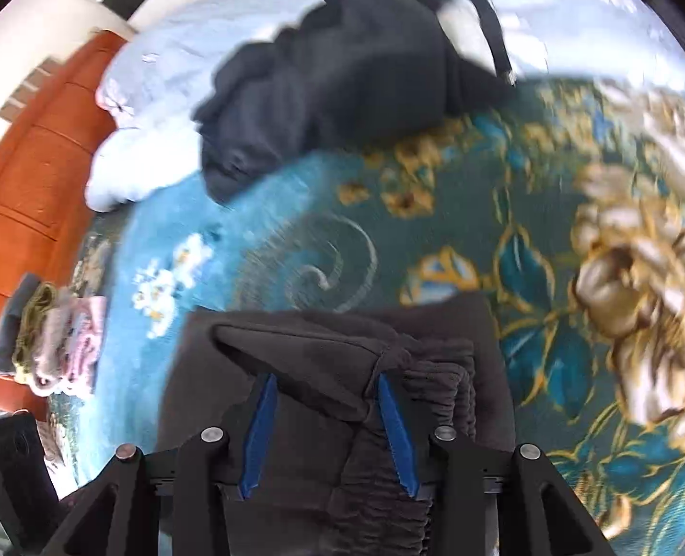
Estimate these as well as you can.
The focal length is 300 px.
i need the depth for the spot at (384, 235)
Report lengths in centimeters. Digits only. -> 23.0
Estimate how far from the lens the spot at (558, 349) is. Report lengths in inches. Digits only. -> 5.6
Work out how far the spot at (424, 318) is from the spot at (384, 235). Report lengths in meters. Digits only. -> 0.091
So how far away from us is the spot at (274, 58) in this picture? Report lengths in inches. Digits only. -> 12.1
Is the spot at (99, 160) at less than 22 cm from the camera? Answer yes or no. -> no
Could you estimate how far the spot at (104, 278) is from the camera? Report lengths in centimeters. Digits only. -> 54.5
